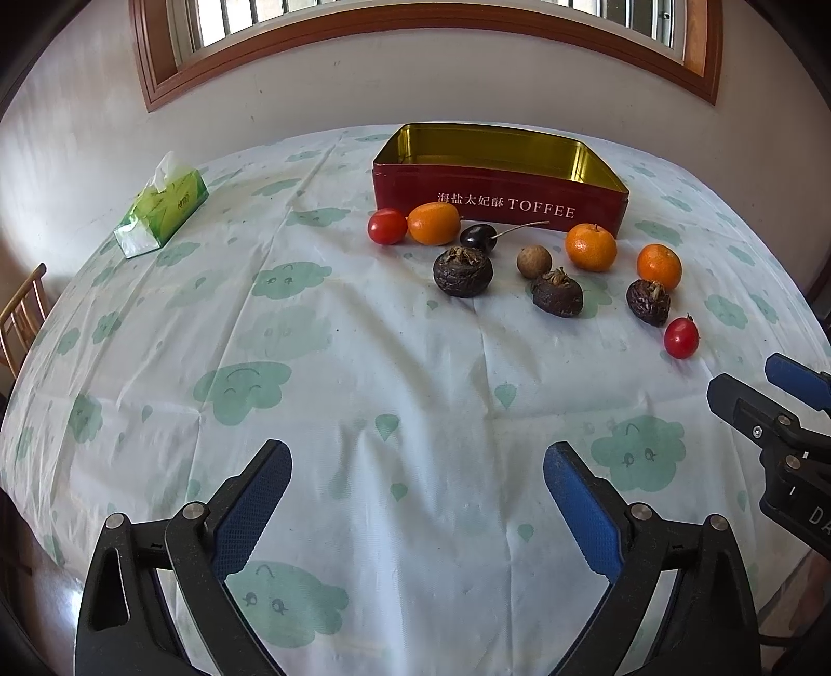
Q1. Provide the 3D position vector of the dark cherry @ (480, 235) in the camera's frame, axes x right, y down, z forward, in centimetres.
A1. [4.5, -8.4, 21.8]

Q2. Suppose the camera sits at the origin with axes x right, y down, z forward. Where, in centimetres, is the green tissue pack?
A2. [-33.5, -21.7, 30.3]

